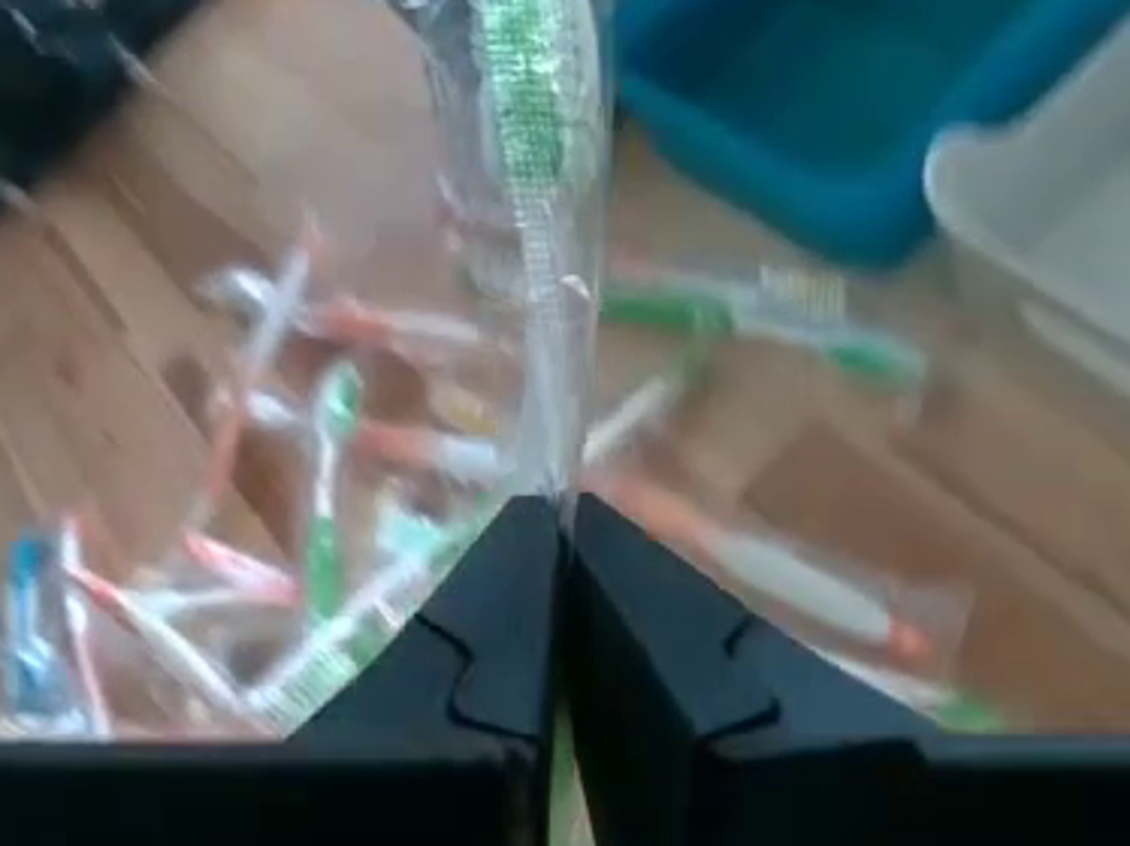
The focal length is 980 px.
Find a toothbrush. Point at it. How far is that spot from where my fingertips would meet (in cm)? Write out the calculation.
Where the fingertips would meet: pixel (569, 527), depth: about 10.9 cm
Toothbrush: pixel (765, 560), depth: about 29.3 cm
Ahead = object depth - fingertip depth = 29.3 - 10.9 = 18.4 cm
Right of the fingertips: about 7.7 cm
Down from the fingertips: about 4.2 cm
Straight-line distance = sqrt(ahead^2 + right^2 + down^2) = sqrt(18.4^2 + 7.7^2 + 4.2^2) = 20.4 cm
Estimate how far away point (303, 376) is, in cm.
42.3
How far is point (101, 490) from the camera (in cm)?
44.5
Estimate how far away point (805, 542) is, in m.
0.294
